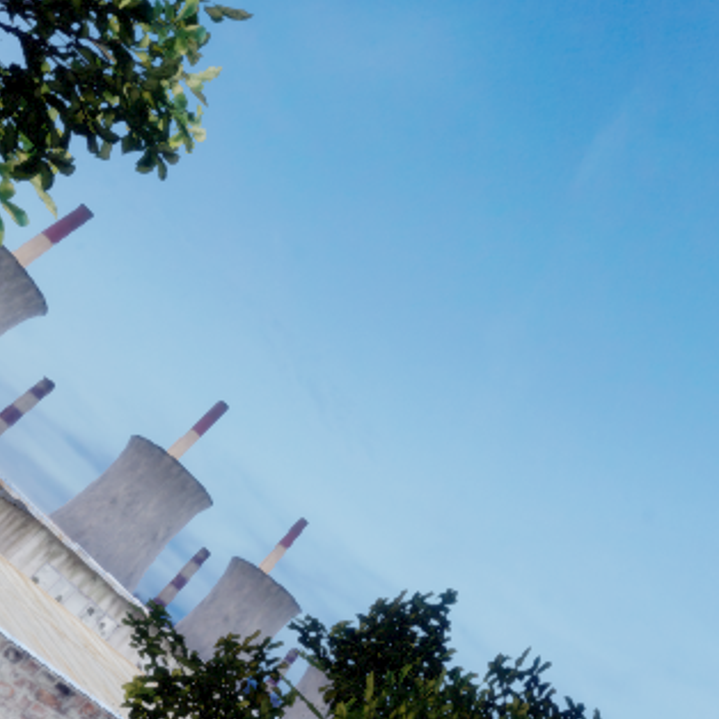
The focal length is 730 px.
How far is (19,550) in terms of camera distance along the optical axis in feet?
109

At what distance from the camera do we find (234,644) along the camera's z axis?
28.0 ft

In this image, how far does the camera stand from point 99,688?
11682 millimetres

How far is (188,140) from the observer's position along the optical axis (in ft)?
16.3

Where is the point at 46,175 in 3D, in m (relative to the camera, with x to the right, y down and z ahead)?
(-1.68, -1.01, 4.34)

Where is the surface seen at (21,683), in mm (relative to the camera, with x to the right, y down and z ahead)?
(-4295, 4240, 9997)

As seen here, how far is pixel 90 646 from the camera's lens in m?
14.8

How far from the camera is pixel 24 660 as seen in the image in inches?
393

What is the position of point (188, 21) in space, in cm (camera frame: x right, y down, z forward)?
(-126, -260, 596)

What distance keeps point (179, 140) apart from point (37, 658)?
7.76m

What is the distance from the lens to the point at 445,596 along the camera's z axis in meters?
8.21

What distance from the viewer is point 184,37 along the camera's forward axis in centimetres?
475

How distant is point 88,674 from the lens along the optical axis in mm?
11914
